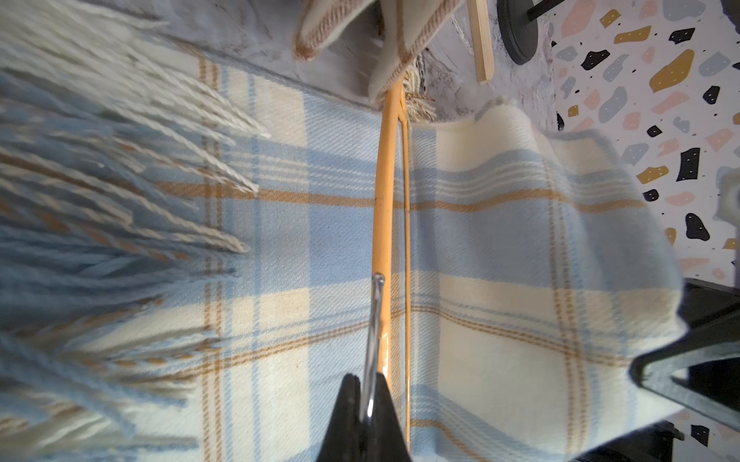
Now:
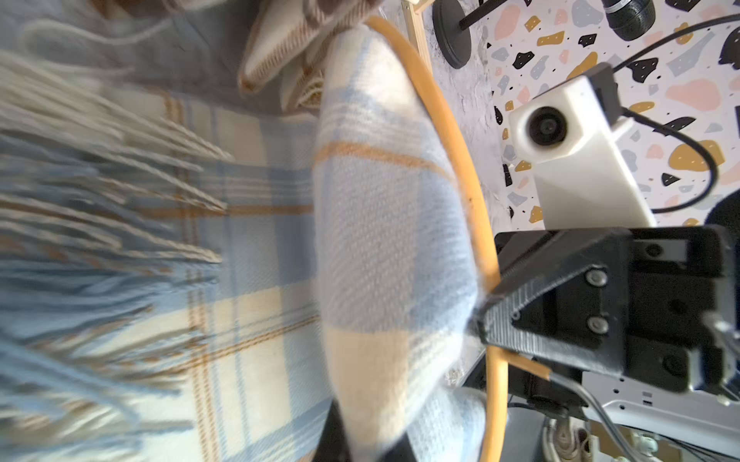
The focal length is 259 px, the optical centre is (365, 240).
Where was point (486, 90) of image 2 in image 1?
[548, 91]
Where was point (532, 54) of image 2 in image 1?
[607, 53]
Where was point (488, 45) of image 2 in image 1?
[553, 43]
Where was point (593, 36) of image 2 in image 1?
[690, 31]
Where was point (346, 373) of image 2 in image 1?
moved
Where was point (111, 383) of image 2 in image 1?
[105, 385]
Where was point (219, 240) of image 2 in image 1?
[246, 227]
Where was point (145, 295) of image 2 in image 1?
[155, 282]
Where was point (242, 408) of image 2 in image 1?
[255, 429]
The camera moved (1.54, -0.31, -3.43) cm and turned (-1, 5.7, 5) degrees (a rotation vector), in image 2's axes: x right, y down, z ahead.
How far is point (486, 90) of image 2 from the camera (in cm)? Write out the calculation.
Same point in image 1: (548, 91)
Lens distortion: small, but non-square pixels can throw off triangulation
Depth ≈ 57.4 cm
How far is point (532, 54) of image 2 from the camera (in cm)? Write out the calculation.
Same point in image 1: (607, 53)
Lens distortion: small, but non-square pixels can throw off triangulation
Depth ≈ 58.9 cm
